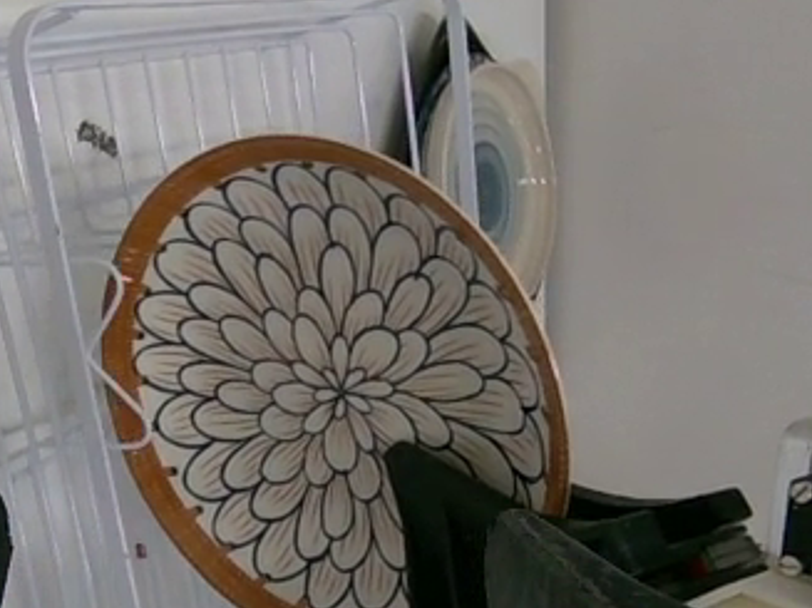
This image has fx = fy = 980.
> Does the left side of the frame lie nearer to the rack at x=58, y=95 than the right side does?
Yes
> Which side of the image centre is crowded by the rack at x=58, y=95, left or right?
Left
